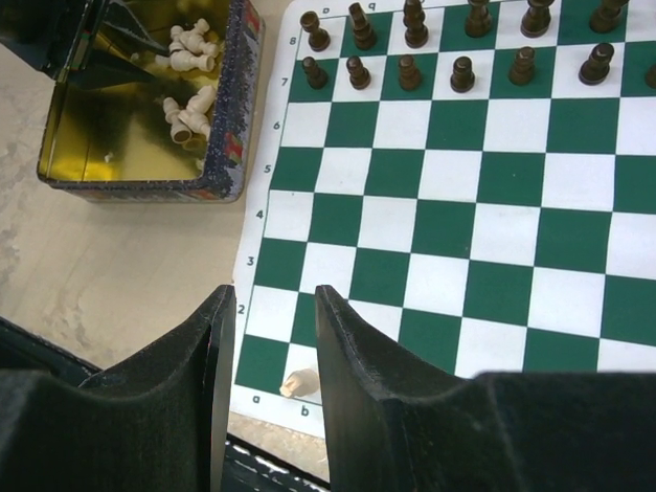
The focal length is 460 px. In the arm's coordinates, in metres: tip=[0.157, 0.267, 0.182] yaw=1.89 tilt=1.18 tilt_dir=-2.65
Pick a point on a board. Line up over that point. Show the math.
Board: pixel (497, 209)
Where the gripper would land: (380, 329)
Error right in the image ≈ 0.079 m
Error up in the image ≈ 0.072 m
Image right, in the arm's axes = (cos(yaw), sin(yaw)) = (cos(1.89), sin(1.89)) = (-0.314, 0.949)
Image up, in the arm's axes = (-sin(yaw), cos(yaw)) = (-0.949, -0.314)
Move = error right * image right + error up * image up = 0.079 * (-0.314, 0.949) + 0.072 * (-0.949, -0.314) = (-0.093, 0.052) m
Goal = tip + move = (0.157, 0.267) + (-0.093, 0.052) = (0.064, 0.319) m
Length of the move = sqrt((-0.093)^2 + 0.052^2) = 0.107 m
Already lined up (within 0.02 m)? 0.107 >= 0.02, so no
